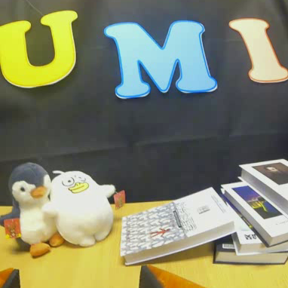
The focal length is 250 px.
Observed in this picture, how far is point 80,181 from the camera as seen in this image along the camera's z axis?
1.819ft

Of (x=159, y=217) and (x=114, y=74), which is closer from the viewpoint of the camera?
(x=159, y=217)

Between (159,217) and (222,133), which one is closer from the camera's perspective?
(159,217)

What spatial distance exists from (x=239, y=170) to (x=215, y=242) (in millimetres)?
462

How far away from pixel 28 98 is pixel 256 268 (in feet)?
2.796

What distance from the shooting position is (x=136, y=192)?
2.807 ft

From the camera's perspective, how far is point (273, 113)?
2.744ft

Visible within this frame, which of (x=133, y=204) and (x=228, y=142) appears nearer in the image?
(x=133, y=204)

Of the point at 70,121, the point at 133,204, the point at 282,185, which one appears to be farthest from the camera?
the point at 70,121

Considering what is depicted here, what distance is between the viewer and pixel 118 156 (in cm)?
83.1

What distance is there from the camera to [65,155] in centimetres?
81.7

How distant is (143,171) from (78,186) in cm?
34.0

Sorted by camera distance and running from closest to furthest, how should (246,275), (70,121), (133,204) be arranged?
1. (246,275)
2. (133,204)
3. (70,121)

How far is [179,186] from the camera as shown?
0.864 metres

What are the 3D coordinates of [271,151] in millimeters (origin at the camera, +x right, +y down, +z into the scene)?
(492, 13, 862)

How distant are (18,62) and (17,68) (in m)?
0.023

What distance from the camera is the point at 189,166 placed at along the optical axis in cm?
85.3

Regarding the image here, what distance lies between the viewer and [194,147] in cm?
84.3

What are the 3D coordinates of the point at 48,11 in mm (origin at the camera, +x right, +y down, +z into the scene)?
(-296, -560, 723)

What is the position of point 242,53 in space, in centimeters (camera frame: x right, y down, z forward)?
(37.3, -37.3, 79.3)

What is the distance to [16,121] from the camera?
774mm

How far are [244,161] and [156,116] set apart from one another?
1.229ft

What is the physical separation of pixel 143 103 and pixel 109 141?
0.183 meters
